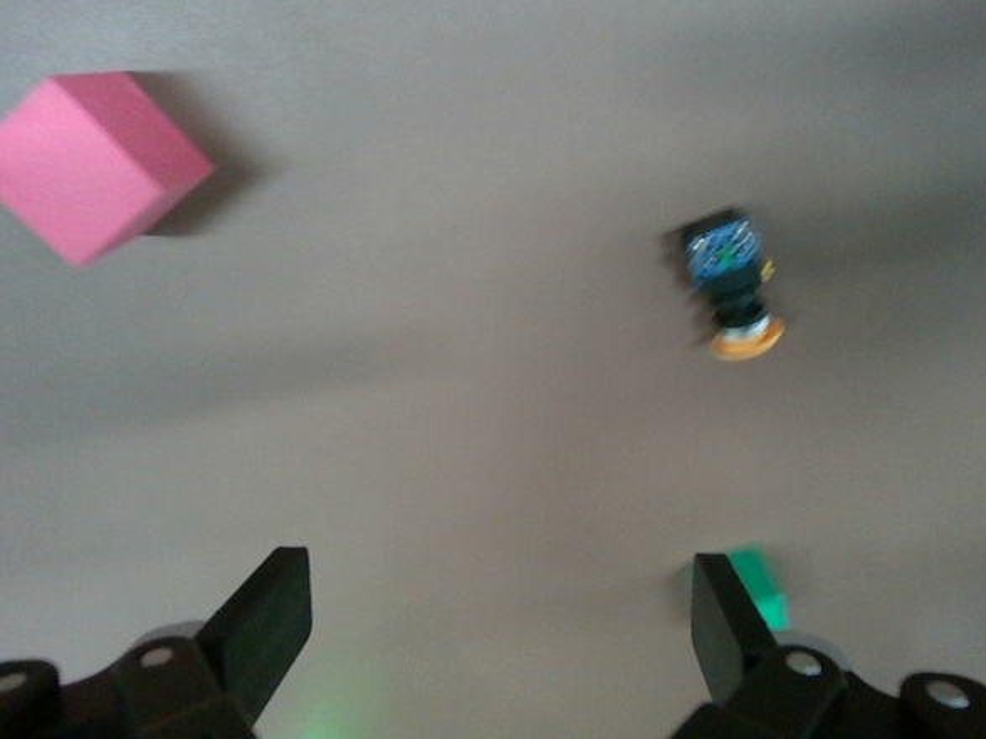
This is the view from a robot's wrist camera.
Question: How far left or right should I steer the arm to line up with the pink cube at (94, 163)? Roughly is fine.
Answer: 18 centimeters to the left

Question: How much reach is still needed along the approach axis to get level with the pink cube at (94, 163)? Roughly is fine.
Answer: 13 centimeters

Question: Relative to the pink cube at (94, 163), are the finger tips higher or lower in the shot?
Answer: lower

